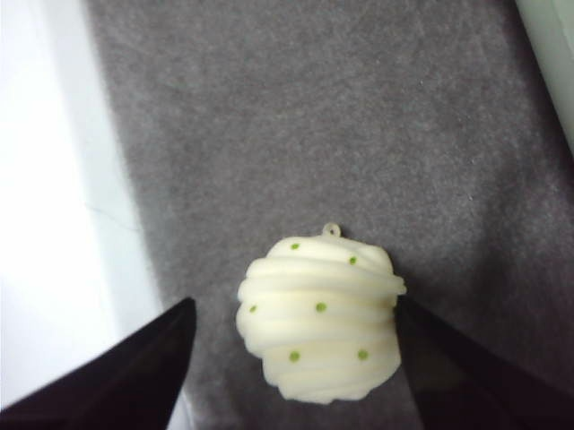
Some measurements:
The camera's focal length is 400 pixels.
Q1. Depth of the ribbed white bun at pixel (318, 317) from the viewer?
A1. 11.6 cm.

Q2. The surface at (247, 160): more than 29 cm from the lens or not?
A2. No.

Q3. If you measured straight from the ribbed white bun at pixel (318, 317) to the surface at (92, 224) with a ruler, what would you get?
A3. 9.0 cm.

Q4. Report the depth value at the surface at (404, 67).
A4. 15.8 cm.

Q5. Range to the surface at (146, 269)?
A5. 14.6 cm.

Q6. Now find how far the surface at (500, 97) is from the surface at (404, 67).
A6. 3.9 cm.

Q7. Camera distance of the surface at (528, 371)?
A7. 14.5 cm.

